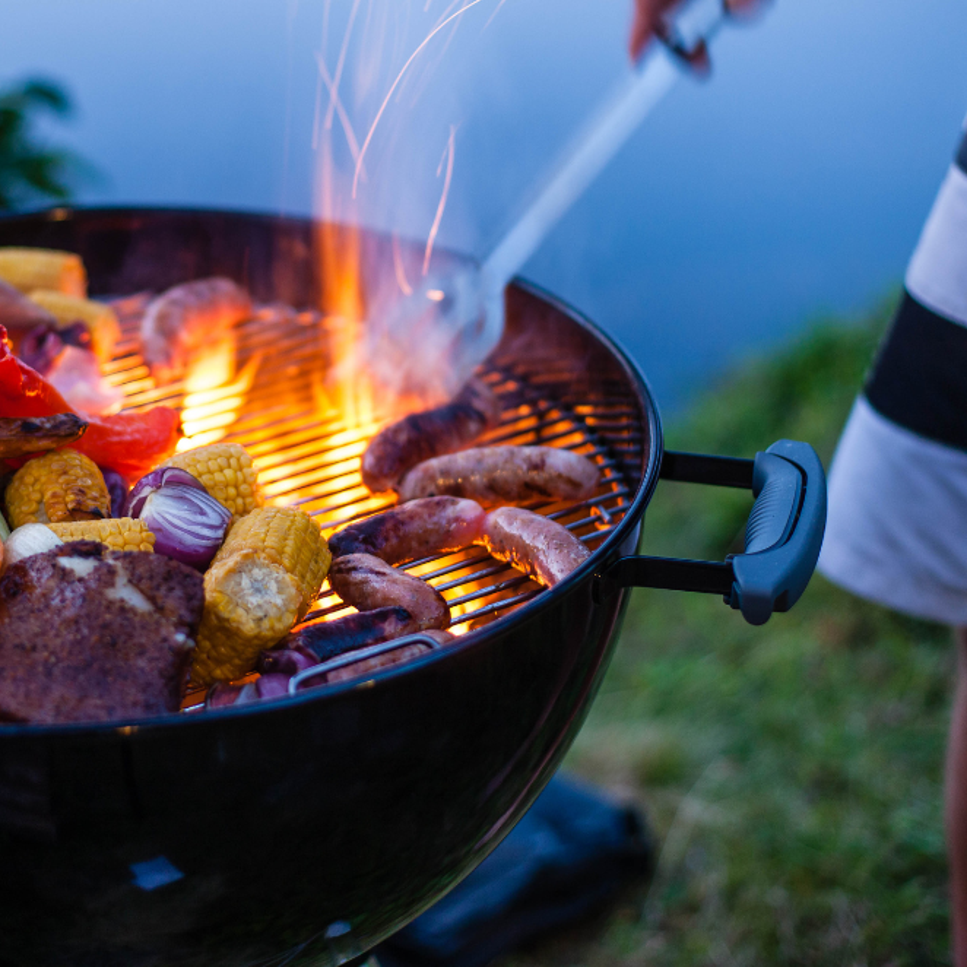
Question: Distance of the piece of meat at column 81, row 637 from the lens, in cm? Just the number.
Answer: 62.4

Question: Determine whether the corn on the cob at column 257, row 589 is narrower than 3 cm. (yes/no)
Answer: No

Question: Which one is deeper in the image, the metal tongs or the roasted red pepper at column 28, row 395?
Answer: metal tongs

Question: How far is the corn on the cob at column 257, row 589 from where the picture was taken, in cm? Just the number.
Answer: 66.6

